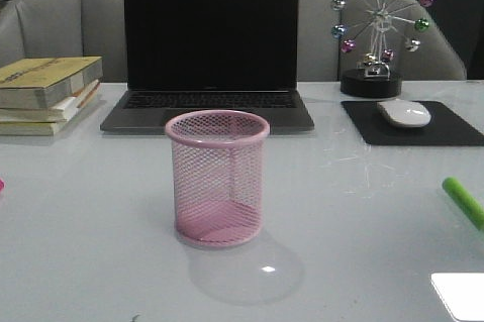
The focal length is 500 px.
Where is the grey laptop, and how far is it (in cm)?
(195, 39), 86.6 cm
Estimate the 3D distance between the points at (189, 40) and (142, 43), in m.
0.082
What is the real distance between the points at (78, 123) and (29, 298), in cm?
43.0
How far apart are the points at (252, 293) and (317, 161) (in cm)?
27.8
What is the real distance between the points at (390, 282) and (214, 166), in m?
0.167
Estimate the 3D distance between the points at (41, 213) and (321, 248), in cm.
27.7
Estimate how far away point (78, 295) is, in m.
0.378
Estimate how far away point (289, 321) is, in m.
0.351
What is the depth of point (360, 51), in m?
1.118
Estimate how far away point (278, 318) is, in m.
0.353
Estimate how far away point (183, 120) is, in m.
0.453
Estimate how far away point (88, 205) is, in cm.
51.1
